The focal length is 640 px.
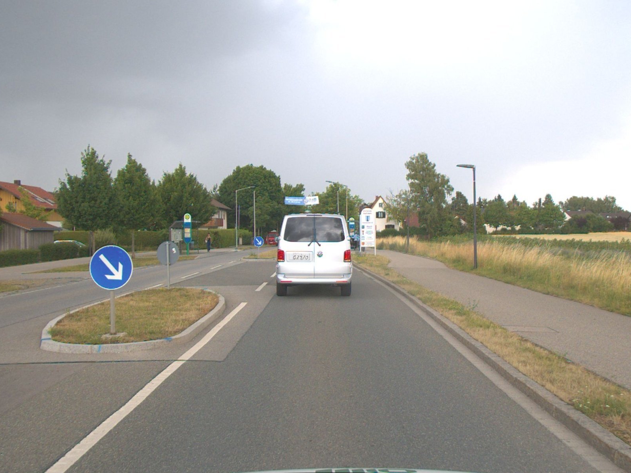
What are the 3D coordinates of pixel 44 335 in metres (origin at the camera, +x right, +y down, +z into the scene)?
(-4.24, 1.47, 10.09)

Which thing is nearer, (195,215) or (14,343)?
(14,343)

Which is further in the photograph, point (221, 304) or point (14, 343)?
point (221, 304)

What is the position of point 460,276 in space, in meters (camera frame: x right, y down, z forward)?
(5.27, 1.38, 23.03)

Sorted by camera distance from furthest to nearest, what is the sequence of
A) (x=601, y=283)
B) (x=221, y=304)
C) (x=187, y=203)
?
(x=187, y=203) > (x=601, y=283) > (x=221, y=304)

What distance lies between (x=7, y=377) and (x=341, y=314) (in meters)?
6.50

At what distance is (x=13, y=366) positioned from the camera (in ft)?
25.1

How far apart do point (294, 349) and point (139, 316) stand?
4.21 metres

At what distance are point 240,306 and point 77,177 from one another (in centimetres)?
2534

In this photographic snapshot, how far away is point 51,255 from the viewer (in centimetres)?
4418

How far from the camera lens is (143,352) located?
8420 mm

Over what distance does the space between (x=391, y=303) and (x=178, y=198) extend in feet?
135

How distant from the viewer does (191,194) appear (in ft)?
176

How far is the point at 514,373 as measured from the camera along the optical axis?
267 inches

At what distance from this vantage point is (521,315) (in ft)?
38.3

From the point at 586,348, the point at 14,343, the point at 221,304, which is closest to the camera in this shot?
the point at 586,348

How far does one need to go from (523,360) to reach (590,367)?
2.38 feet

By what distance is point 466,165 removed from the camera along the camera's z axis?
82.9 ft

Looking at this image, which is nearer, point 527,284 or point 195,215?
point 527,284

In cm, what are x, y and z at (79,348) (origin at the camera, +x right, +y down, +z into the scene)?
(-302, 137, 827)

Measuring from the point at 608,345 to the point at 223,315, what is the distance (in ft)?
21.7

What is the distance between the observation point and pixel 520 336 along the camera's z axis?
29.8 feet

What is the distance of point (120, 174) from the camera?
43593mm
